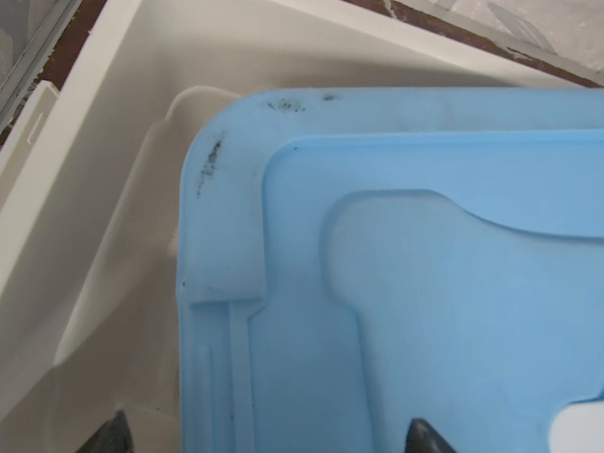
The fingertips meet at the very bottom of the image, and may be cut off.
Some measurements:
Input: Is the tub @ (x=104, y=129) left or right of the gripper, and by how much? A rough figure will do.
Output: left: 0.07 m
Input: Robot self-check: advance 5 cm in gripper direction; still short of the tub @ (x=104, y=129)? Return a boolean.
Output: true
